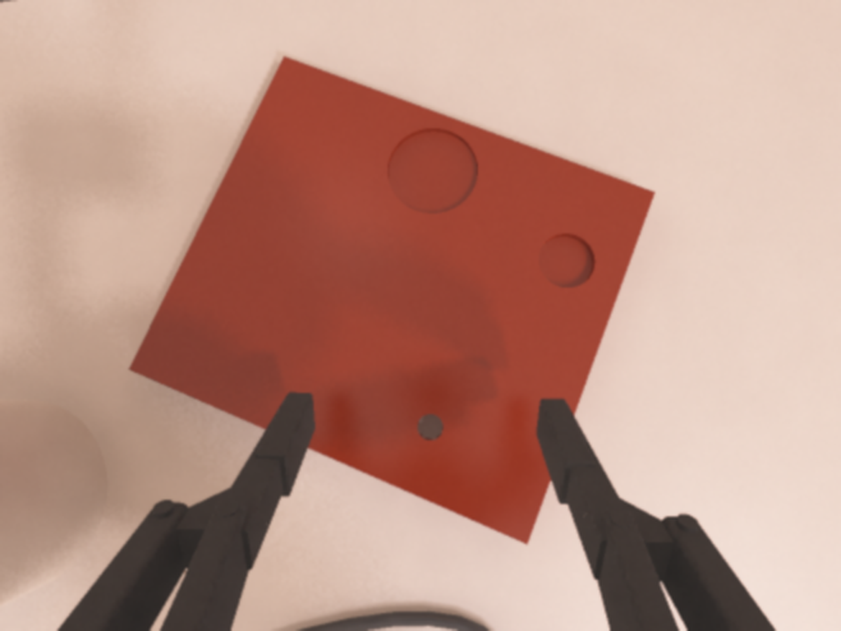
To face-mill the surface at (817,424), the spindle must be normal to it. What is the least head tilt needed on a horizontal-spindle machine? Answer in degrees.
90 degrees
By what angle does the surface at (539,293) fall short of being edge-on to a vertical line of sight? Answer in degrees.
90 degrees
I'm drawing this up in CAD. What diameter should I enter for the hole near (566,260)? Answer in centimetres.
2.4cm
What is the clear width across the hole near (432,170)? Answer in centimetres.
3.9cm
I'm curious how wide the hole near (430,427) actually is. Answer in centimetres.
1.0cm
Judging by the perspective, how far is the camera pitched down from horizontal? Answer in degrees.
81 degrees
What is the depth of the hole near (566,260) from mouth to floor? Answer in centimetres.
0.4cm
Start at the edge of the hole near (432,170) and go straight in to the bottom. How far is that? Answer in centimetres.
0.3cm
